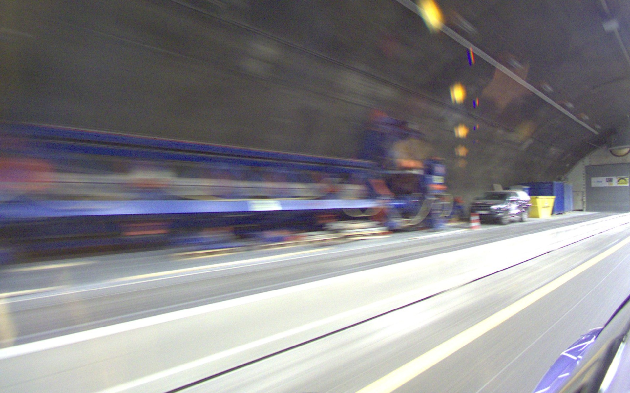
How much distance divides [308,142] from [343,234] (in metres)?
3.94

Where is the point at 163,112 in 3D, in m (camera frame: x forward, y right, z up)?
(9.19, -4.14, 2.19)

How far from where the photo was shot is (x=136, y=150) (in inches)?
286

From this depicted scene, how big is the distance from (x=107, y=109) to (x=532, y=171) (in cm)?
3340

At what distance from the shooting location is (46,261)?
6857 mm

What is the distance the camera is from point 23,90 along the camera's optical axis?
7.26 m

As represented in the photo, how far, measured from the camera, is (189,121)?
31.9 ft

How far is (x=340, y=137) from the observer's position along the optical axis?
13658 millimetres

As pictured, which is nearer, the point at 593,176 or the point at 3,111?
the point at 3,111

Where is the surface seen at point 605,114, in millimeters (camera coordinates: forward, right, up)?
(25736, 23312, 5973)

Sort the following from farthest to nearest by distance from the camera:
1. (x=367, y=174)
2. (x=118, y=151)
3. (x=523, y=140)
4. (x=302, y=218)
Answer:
1. (x=523, y=140)
2. (x=367, y=174)
3. (x=302, y=218)
4. (x=118, y=151)

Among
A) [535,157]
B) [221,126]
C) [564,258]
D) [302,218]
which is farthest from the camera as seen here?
[535,157]

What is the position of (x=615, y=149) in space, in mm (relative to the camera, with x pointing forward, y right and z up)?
(34308, 32060, 4363)

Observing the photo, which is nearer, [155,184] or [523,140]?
[155,184]

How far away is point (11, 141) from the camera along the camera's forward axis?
19.1ft

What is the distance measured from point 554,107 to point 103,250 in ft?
84.5

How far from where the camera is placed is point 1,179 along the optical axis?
18.5ft

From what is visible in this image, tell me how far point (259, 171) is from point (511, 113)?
16.6 metres

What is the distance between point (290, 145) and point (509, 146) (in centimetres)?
1920

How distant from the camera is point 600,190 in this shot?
35381 millimetres

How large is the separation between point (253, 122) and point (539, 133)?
23.5m

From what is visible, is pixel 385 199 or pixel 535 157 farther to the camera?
pixel 535 157

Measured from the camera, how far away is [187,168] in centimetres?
1012
